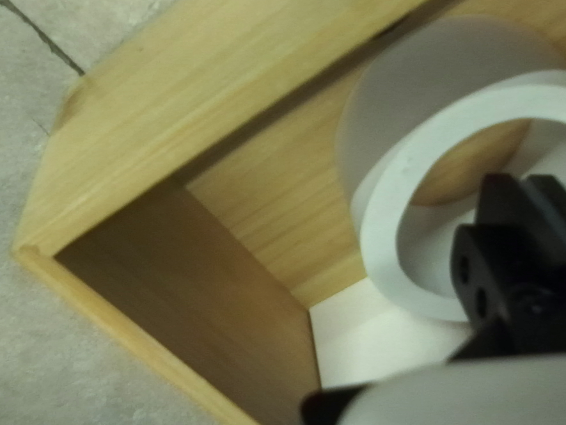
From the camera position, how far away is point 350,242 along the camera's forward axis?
211 mm

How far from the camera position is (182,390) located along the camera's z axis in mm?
149

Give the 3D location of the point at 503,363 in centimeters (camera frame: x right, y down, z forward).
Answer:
(2.6, 1.8, 8.3)

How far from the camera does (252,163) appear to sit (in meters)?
0.191

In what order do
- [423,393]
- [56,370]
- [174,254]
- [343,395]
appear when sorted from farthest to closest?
[56,370], [174,254], [343,395], [423,393]

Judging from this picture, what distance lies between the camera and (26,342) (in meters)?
0.239

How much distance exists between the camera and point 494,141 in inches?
7.60

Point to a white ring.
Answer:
(401, 193)

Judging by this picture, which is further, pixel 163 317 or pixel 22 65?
pixel 22 65

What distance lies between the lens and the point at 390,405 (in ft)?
0.257

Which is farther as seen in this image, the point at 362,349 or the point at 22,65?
the point at 362,349

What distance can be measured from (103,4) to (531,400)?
136 mm

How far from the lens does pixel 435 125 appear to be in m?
0.143

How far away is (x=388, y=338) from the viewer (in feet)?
0.650

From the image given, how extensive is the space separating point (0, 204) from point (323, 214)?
97 millimetres

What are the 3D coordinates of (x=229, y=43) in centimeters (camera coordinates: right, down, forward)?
(-1.0, -3.1, 12.4)

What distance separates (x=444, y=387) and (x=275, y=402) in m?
0.098

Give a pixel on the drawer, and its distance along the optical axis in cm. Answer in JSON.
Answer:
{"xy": [220, 84], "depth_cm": 11.3}

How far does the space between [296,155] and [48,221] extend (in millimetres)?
86
